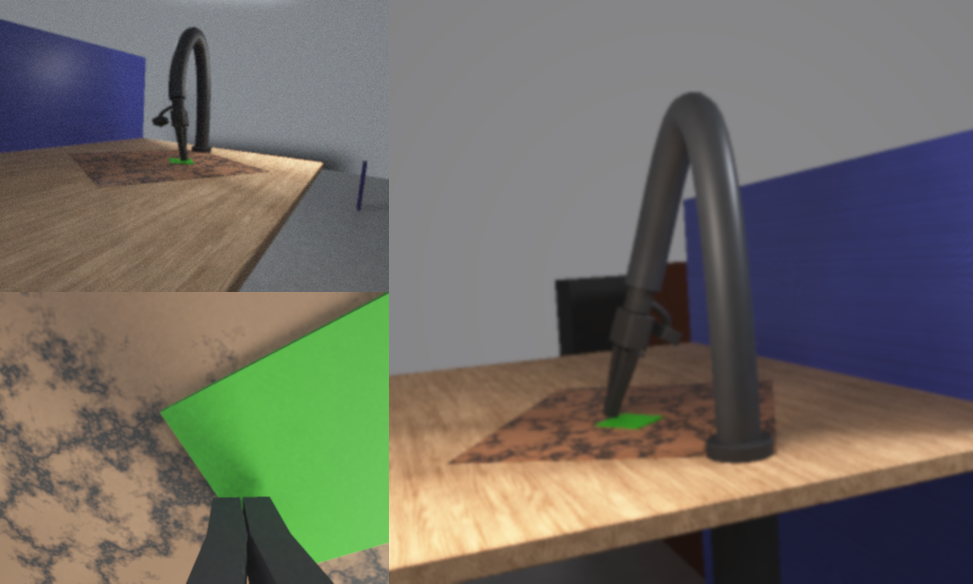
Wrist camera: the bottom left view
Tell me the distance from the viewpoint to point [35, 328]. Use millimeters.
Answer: 137 mm
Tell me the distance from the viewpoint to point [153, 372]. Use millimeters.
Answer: 136 mm
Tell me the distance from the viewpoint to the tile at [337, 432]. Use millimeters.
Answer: 130 mm
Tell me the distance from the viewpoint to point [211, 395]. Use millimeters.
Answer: 133 mm
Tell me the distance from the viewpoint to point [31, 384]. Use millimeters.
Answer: 148 mm
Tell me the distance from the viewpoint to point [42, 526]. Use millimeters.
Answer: 182 mm
